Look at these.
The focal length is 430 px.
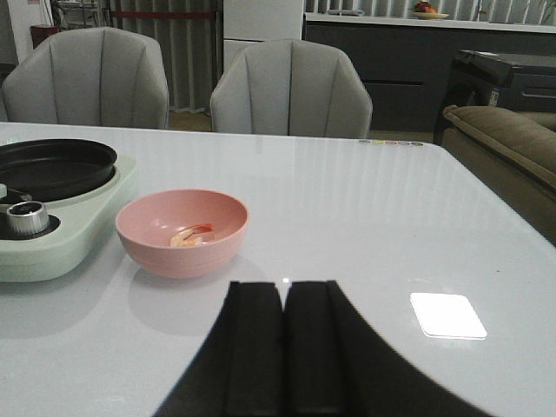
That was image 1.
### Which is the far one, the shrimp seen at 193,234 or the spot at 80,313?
It's the shrimp seen at 193,234.

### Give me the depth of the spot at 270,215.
The spot at 270,215 sits about 57.3 centimeters away.

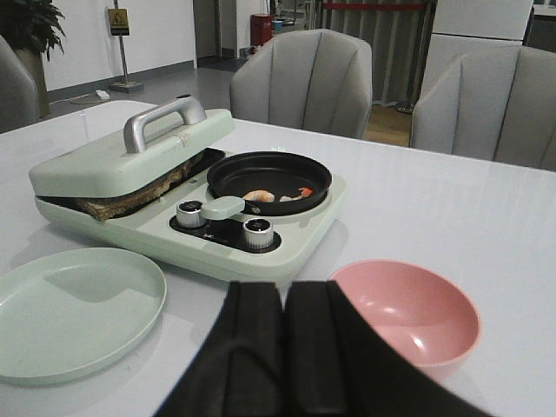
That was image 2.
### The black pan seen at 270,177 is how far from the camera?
It's about 61.2 centimeters away.

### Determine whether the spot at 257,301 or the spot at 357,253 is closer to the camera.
Pretty sure it's the spot at 257,301.

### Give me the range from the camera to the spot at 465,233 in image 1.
I'd estimate 55.8 centimeters.

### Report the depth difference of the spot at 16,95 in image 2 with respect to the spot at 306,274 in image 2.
83.6 centimeters.

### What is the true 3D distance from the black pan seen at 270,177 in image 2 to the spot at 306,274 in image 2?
Somewhere around 16.9 centimeters.

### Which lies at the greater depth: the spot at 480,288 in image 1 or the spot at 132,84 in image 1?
The spot at 132,84 in image 1 is the farther one.

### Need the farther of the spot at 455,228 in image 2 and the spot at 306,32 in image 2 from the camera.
The spot at 306,32 in image 2, by depth.

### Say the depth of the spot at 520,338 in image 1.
About 38.0 centimeters from the camera.

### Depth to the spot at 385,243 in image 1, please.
About 52.1 centimeters from the camera.

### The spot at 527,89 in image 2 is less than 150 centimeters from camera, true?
yes

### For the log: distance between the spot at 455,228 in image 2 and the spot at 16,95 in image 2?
It comes to 133.4 centimeters.

